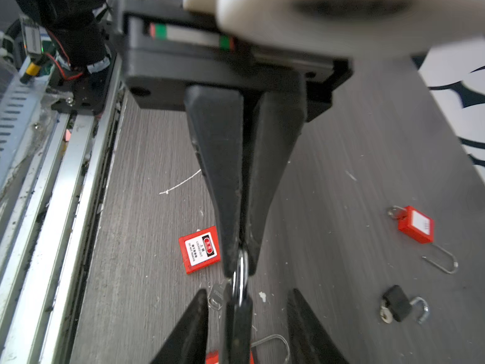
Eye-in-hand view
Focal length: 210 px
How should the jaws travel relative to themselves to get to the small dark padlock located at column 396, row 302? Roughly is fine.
Approximately 8 in right, 7 in down and 5 in forward.

